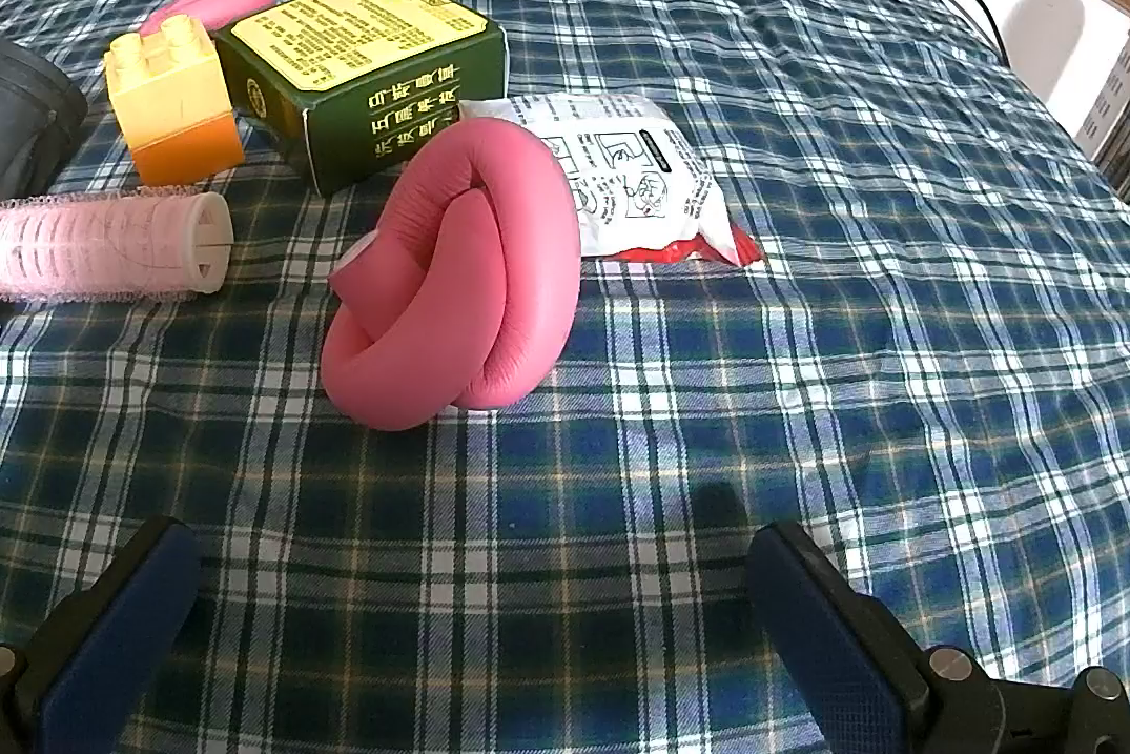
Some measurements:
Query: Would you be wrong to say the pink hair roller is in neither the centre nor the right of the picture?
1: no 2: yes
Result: 1: no
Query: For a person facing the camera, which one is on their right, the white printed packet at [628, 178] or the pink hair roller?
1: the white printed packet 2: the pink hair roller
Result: 2: the pink hair roller
